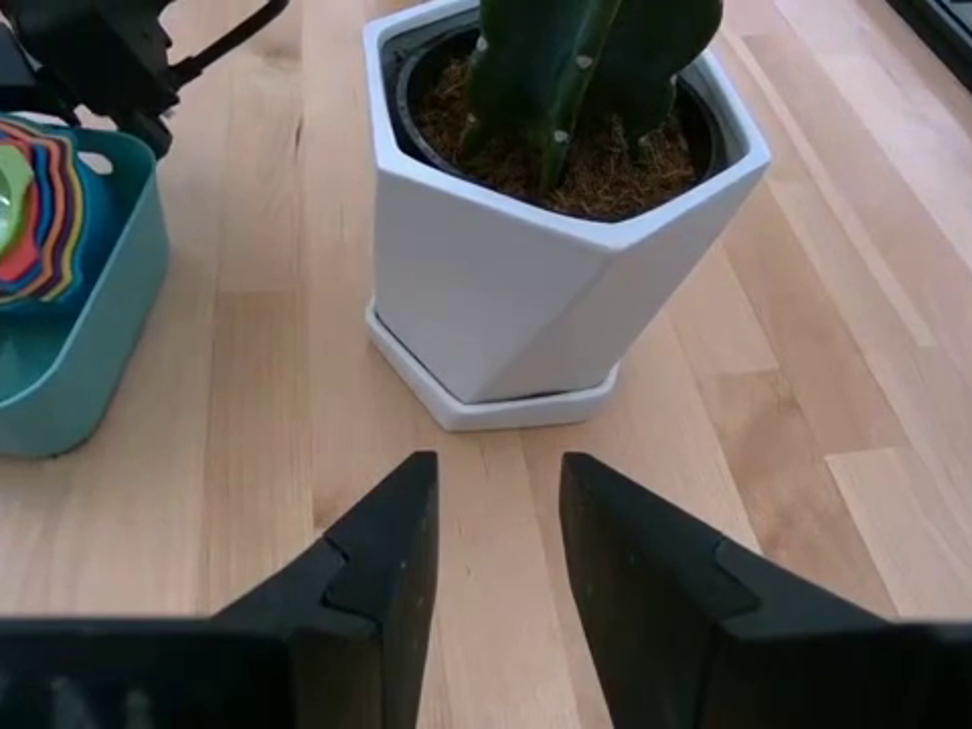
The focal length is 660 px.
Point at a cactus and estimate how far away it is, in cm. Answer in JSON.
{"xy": [576, 59], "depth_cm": 17.7}
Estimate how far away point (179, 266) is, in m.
0.35
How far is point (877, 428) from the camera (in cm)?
31.6
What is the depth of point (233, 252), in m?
0.35
